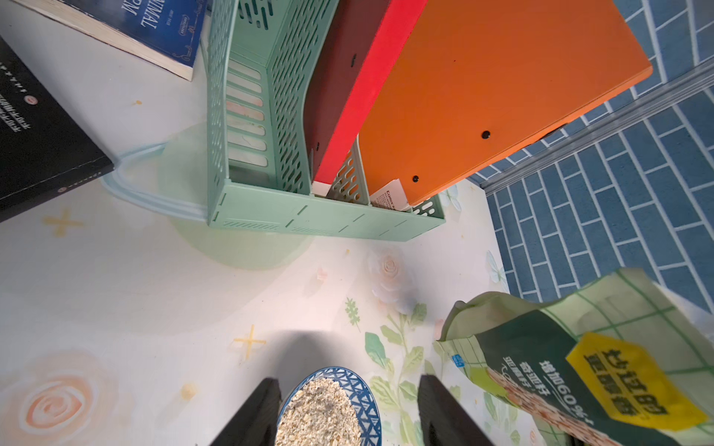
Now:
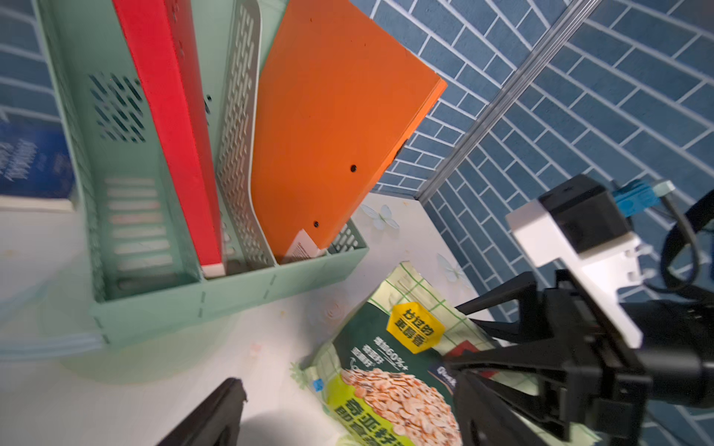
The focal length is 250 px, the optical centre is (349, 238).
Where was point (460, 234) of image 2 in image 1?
[515, 240]
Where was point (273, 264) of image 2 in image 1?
[367, 204]
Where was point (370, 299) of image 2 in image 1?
moved
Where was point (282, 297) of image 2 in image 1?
[351, 236]
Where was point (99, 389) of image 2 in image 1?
[198, 258]
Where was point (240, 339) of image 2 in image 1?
[311, 260]
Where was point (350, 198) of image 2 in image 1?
[468, 165]
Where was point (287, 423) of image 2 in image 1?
[336, 348]
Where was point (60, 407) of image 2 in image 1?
[168, 261]
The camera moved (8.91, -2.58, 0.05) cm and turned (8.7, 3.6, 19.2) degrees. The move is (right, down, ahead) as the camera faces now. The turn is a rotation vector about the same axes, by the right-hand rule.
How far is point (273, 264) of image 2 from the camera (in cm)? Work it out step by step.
Match in image 1: (367, 204)
Lens distortion: small
Corrected for the turn = (367, 204) rotated by (-8.7, -3.6, -19.2) degrees = (346, 240)
Shift in x = 346 - 273 = 73 px
Pixels from centre = 346 - 349 = -3 px
Depth = (focal length * move right - pixels from centre * move ahead) / shift = (250 * 8.91 - (-3) * 0.05) / 73 = (2227.5 - (-0.15)) / 73 = 2227.65 / 73 = 30.5 cm
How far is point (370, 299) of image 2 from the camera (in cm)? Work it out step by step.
Match in image 1: it moved, so can't triangulate
Estimated depth ≈ 23.6 cm
